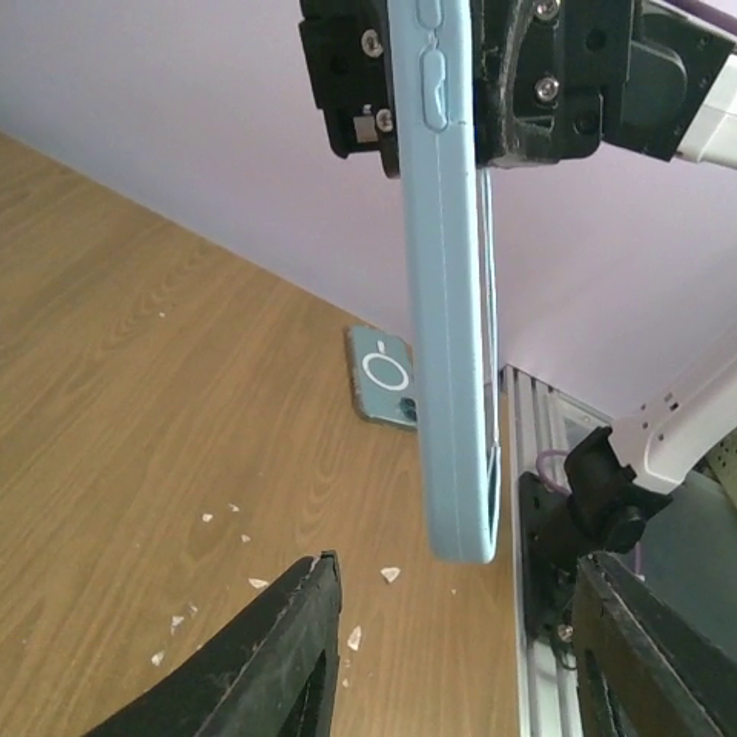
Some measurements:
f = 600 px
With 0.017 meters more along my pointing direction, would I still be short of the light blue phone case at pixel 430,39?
yes
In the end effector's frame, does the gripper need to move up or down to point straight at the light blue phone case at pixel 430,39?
up
